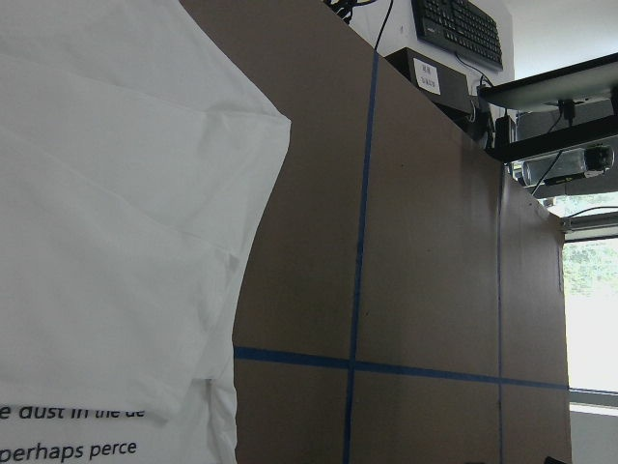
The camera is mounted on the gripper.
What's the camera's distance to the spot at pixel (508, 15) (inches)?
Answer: 54.7
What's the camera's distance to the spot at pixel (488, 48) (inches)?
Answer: 45.9
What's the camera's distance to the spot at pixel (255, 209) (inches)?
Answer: 15.9
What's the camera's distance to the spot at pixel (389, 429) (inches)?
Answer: 20.2
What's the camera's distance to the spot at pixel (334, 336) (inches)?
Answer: 18.3
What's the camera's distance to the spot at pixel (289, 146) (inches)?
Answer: 17.7
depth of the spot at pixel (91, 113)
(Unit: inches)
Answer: 12.2
